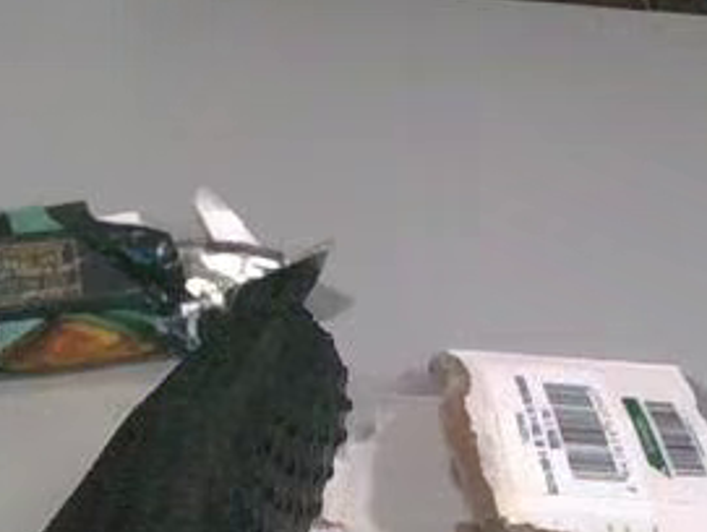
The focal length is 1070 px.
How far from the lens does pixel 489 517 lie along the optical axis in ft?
0.676

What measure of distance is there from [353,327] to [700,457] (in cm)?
11.3

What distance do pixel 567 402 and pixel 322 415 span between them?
5.73 inches

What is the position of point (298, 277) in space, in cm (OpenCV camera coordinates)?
(-1.3, 0.3, 27.5)

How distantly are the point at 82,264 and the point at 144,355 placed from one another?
0.029 meters

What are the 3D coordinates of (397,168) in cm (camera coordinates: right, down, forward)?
(1.8, -3.7, 41.1)

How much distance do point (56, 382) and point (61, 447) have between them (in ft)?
0.083

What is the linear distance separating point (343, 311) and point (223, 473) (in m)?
0.240

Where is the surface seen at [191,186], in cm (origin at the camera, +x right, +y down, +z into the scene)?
(-5.5, -2.7, 37.8)

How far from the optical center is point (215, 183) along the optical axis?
14.95 inches

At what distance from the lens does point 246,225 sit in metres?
0.356

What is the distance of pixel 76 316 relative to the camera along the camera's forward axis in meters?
0.266

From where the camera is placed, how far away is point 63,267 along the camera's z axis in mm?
265

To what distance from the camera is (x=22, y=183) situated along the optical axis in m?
0.366

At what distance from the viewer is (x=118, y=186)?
37.1 cm

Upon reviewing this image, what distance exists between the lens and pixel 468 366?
0.803 feet

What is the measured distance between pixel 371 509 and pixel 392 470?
1.4 centimetres

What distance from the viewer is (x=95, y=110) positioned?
42.7cm
